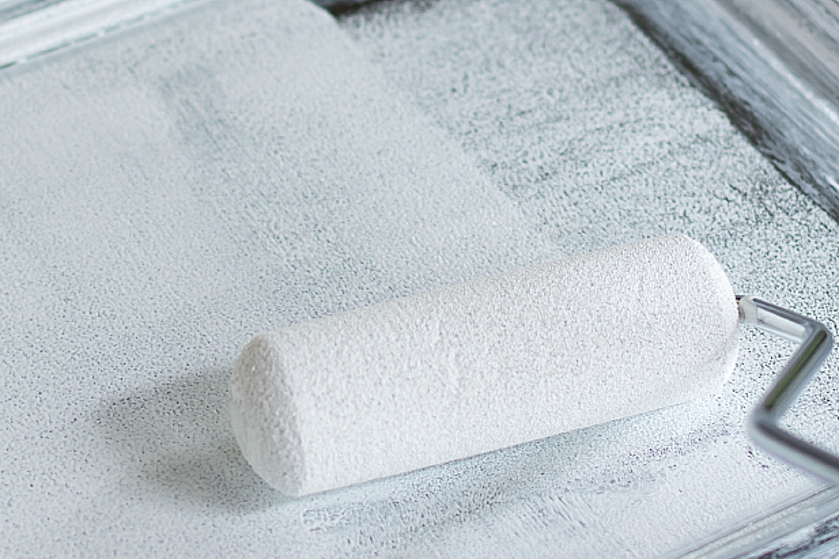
front-most of the spot at <365, 79>, the metal roller handle located at <786, 399>: the metal roller handle located at <786, 399>
more distant: the spot at <511, 310> or the spot at <91, 59>: the spot at <91, 59>
the white paint roller depth value: 0.513 metres
measured distance the metal roller handle located at <786, 399> to the white paint roller located at <483, 366>: 0.061 metres
camera-to-spot at <120, 305> distance: 0.553 metres
straight-line distance the spot at <511, 310> to the spot at <120, 305>: 0.088 metres
